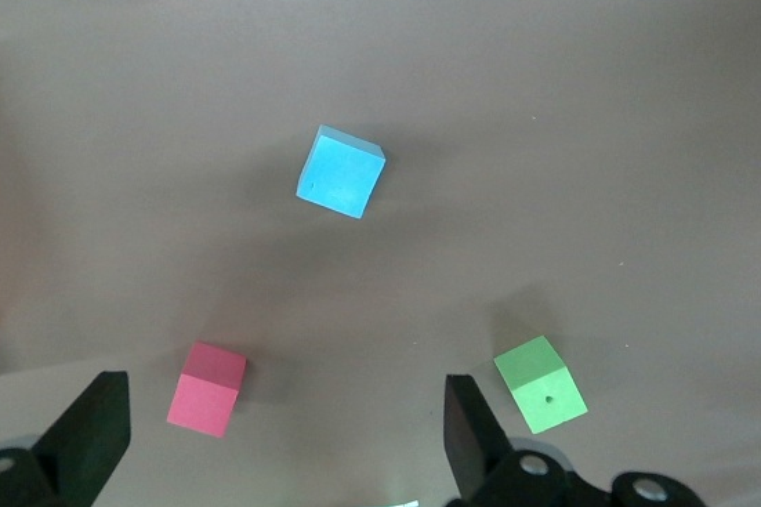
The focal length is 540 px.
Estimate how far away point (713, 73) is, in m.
0.504
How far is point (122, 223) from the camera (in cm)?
54.1
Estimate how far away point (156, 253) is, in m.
0.550
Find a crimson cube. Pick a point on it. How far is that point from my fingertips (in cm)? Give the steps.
Where the fingertips would meet: at (289, 386), depth: about 16.4 cm
Crimson cube: at (210, 388), depth: about 52.6 cm
Ahead = object depth - fingertip depth = 52.6 - 16.4 = 36.2 cm
Right of the fingertips: about -10.1 cm
Down from the fingertips: about 13.9 cm
Distance = sqrt(ahead^2 + right^2 + down^2) = sqrt(36.2^2 + (-10.1)^2 + 13.9^2) = 40.1 cm
